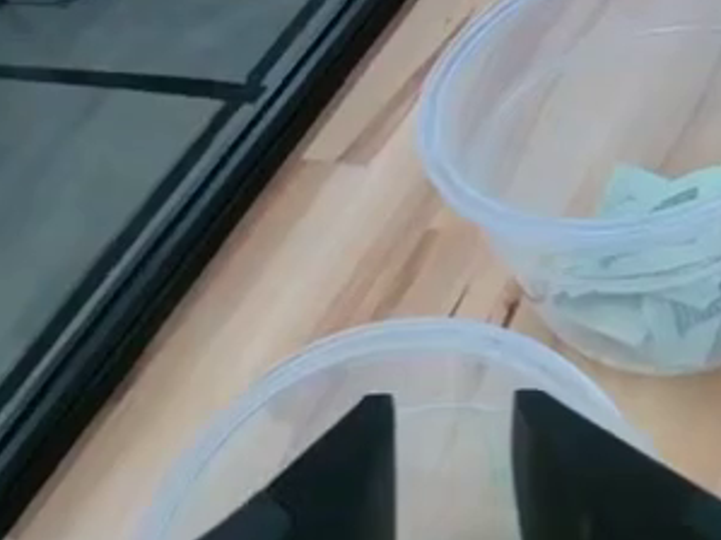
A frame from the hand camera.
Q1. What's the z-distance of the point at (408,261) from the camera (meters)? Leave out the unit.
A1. 0.296

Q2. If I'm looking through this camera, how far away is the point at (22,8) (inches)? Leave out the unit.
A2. 127.0

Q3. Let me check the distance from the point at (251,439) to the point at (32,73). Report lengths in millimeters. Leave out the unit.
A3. 2969

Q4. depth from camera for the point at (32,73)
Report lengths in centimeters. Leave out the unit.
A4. 281.5

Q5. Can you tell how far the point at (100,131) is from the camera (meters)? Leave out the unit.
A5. 2.331

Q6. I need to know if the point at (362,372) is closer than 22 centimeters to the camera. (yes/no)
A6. yes

